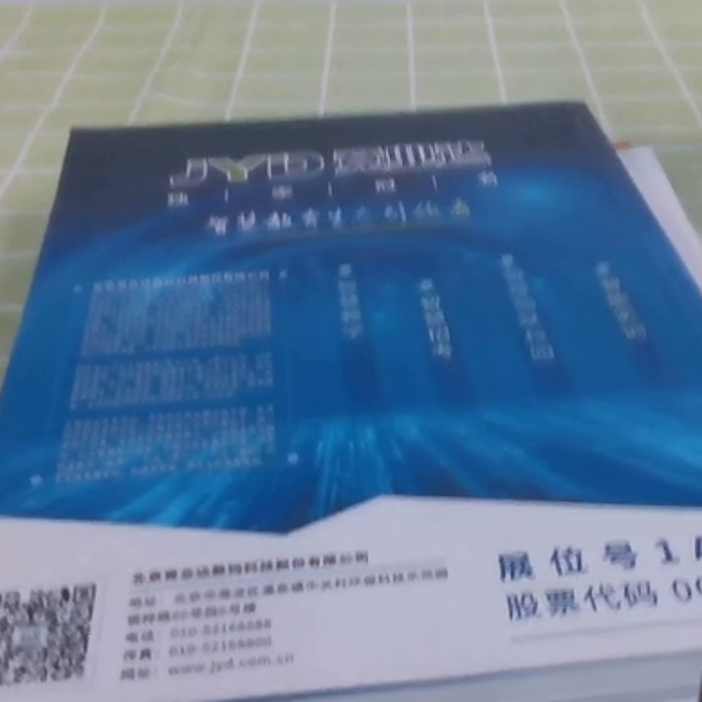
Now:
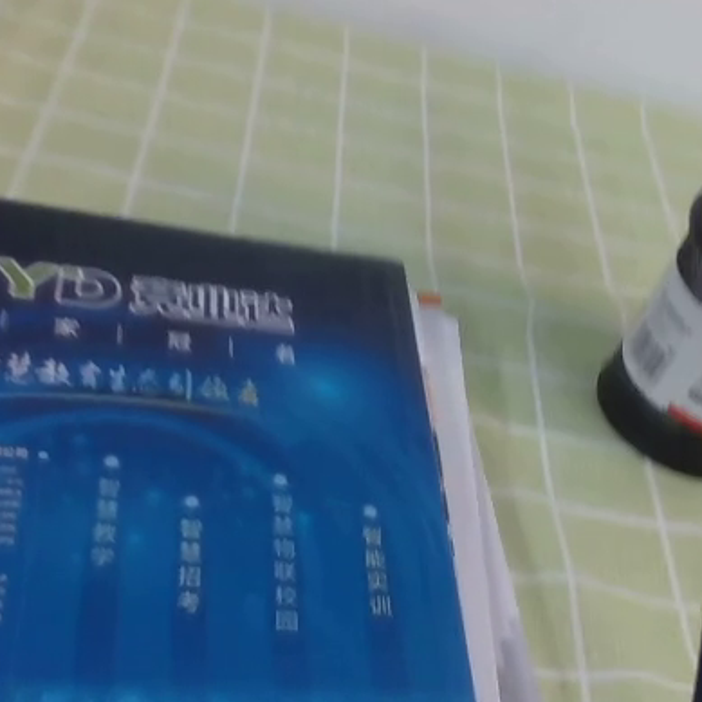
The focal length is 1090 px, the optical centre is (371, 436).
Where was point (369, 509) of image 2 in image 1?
[602, 268]
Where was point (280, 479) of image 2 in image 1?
[507, 259]
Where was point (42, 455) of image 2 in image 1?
[282, 274]
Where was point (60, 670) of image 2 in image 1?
[335, 409]
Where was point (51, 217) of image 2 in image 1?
[252, 128]
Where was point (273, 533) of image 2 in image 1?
[510, 295]
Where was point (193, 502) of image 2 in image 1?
[428, 286]
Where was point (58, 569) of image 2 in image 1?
[315, 344]
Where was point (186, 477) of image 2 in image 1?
[416, 270]
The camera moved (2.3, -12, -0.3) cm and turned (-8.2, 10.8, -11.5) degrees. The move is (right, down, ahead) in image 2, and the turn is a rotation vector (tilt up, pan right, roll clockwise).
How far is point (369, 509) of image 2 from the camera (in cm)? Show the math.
In image 1: (602, 268)
Lens distortion: small
Corrected for the turn = (602, 268) rotated by (8.2, -10.8, 11.5) degrees = (442, 140)
Parallax in y = 140 - 509 = -369 px
Pixels from centre = 140 - 436 = -296 px
Depth = (focal length * move down - pixels from centre * move ahead) / parallax = (1090 * (-12) - (-296) * (-0.3)) / (-369) = (-13080 - 88.8) / (-369) = -13168.8 / (-369) = 35.7 cm
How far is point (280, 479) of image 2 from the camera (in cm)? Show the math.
In image 1: (507, 259)
Lens distortion: small
Corrected for the turn = (507, 259) rotated by (8.2, -10.8, 11.5) degrees = (352, 108)
Parallax in y = 108 - 479 = -371 px
Pixels from centre = 108 - 436 = -328 px
Depth = (focal length * move down - pixels from centre * move ahead) / parallax = (1090 * (-12) - (-328) * (-0.3)) / (-371) = (-13080 - 98.4) / (-371) = -13178.4 / (-371) = 35.5 cm
